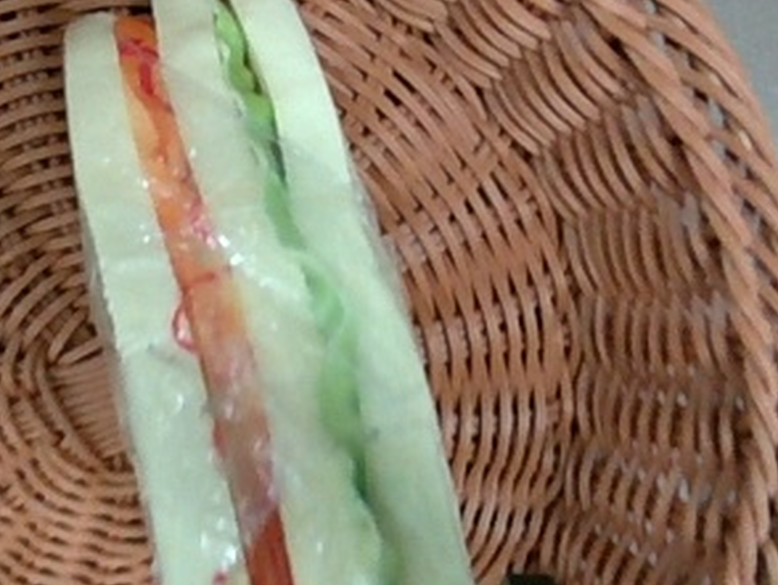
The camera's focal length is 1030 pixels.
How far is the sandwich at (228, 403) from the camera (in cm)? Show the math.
Physical size: about 4.8 cm
Edge pixels: (124, 427), (418, 360)
Size in pixels = sqrt((418 - 124)^2 + (427 - 360)^2) = 302 px
Depth = focal length * physical size / size in pixels = 1030 * 4.8 / 302 = 16.4 cm
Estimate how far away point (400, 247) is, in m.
0.238
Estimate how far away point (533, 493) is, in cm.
25.6
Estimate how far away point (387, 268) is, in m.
0.178
